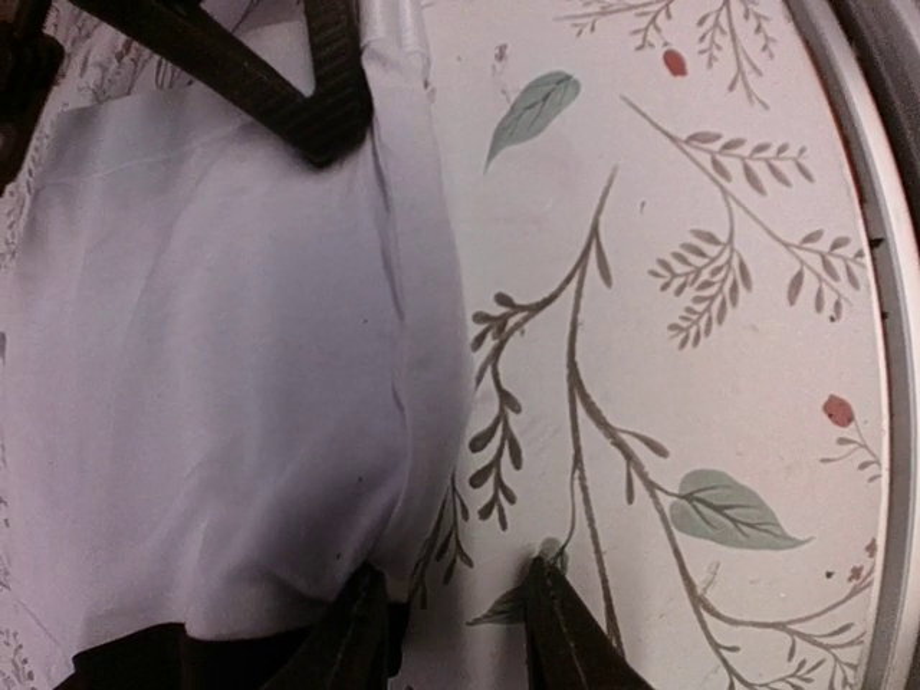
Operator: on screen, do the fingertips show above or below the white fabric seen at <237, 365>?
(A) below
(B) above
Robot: A
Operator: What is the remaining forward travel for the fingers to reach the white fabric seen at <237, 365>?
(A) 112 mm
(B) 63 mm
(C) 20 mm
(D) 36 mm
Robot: D
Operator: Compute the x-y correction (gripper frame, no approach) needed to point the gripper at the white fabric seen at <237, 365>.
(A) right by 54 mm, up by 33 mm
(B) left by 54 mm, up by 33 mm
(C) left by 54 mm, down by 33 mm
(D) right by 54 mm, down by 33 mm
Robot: B
